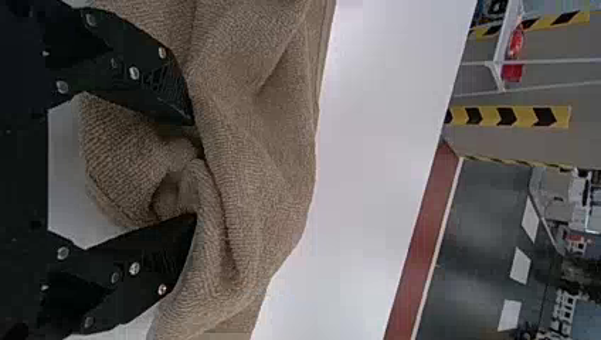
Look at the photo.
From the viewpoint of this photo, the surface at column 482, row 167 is 336.1 centimeters away.
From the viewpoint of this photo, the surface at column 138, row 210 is 17.3 centimeters away.
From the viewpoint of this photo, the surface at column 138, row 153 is 16.7 centimeters away.
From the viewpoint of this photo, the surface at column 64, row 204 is 15.7 centimeters away.
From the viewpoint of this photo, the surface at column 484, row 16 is 220.5 centimeters away.
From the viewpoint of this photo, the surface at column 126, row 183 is 16.6 centimeters away.
